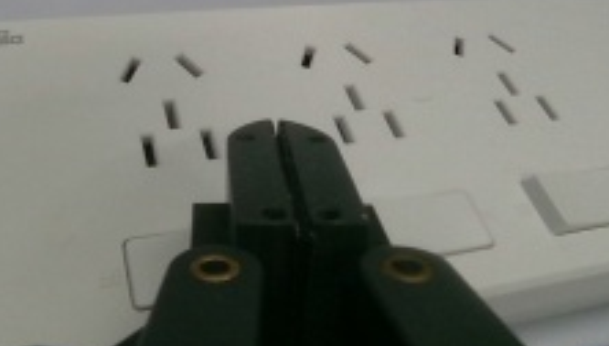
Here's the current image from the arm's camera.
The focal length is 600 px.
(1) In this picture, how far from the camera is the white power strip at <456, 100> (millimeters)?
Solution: 153 mm.
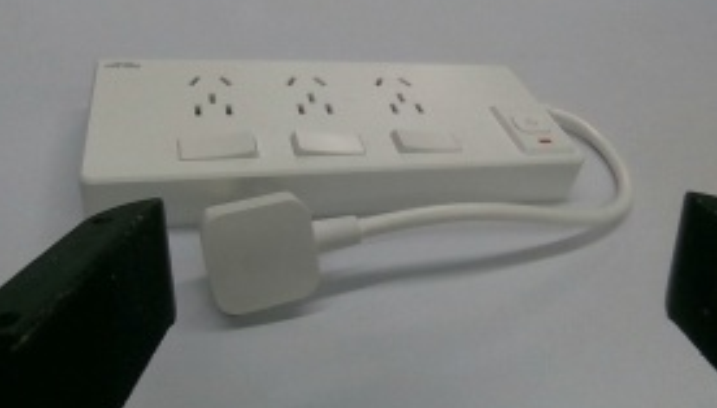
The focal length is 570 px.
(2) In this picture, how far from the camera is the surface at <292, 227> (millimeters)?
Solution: 185 mm.
